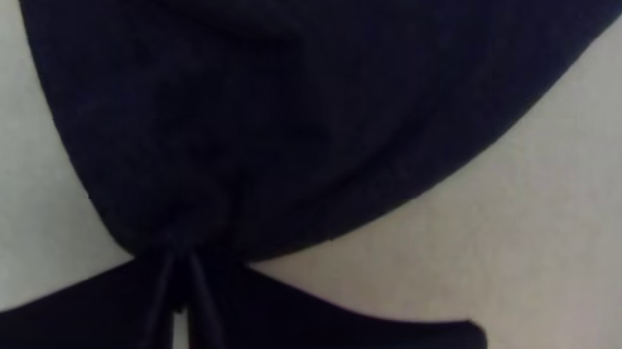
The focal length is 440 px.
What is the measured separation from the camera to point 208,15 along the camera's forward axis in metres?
0.11

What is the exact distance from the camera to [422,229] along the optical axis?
0.13 metres

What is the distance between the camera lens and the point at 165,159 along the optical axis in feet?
0.36

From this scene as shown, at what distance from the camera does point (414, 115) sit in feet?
0.41

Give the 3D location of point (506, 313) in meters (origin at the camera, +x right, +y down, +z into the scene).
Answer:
(0.073, 0.048, 0.139)

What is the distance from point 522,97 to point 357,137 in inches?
2.52

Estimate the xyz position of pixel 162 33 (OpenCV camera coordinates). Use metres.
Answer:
(-0.039, -0.039, 0.109)

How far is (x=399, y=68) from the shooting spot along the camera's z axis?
123 mm

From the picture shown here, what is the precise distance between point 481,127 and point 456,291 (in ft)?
0.17

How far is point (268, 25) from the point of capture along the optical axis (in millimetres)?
114

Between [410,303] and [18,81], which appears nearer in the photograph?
[18,81]

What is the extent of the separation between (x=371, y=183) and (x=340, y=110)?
0.02 meters

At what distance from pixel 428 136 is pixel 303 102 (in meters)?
0.04

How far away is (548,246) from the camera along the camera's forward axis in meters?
0.14

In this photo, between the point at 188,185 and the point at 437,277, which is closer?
the point at 188,185

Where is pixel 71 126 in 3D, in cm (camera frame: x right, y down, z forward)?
(-6.4, -1.3, 10.5)

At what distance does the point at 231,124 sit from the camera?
4.45 inches

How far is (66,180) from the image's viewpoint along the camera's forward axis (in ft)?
0.35

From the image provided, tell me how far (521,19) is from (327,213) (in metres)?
0.10

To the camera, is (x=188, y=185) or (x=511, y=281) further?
(x=511, y=281)

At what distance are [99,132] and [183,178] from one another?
0.03 metres
